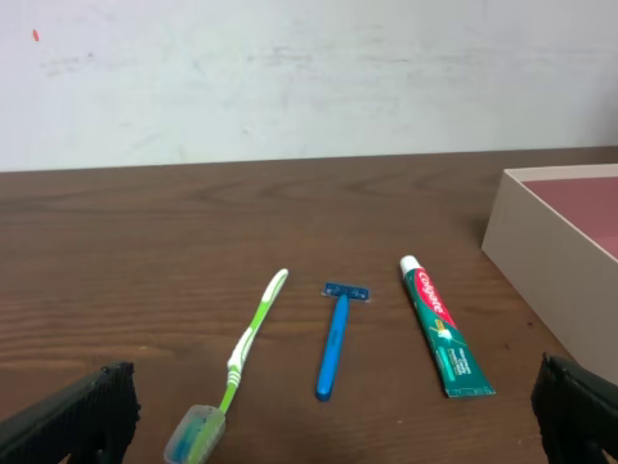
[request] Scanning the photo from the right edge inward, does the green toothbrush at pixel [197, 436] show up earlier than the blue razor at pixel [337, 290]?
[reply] no
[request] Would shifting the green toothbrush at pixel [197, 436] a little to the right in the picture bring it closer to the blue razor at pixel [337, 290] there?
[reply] yes
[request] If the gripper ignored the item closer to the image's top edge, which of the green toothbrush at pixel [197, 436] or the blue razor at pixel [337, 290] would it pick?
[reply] the green toothbrush
